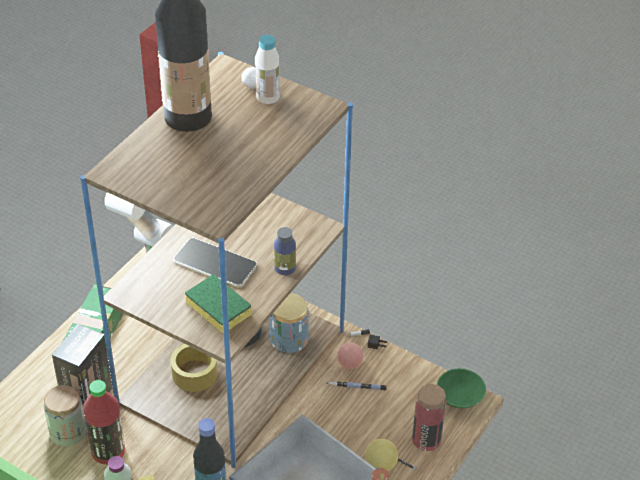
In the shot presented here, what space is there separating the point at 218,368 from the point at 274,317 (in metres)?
0.17

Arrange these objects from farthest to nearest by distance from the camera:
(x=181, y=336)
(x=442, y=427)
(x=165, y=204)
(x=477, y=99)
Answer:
1. (x=477, y=99)
2. (x=442, y=427)
3. (x=181, y=336)
4. (x=165, y=204)

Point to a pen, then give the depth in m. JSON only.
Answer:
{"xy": [358, 385], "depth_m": 2.815}

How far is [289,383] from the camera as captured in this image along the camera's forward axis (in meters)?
2.81

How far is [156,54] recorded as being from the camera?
434.9cm

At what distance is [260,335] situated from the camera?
9.529 feet

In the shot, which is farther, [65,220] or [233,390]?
[65,220]

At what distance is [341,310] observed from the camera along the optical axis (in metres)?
2.88

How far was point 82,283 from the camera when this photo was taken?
4.19m

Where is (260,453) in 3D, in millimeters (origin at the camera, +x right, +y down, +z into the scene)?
(-117, 421, 2613)

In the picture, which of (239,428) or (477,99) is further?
(477,99)

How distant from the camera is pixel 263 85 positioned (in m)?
2.45

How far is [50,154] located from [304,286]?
1085mm

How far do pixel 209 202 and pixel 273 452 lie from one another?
24.43 inches

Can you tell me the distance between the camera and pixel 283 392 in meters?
2.79

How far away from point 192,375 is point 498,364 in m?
1.46

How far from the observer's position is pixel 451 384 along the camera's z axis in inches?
111.20

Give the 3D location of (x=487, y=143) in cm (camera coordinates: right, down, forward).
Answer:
(59.3, -34.2, 469.7)
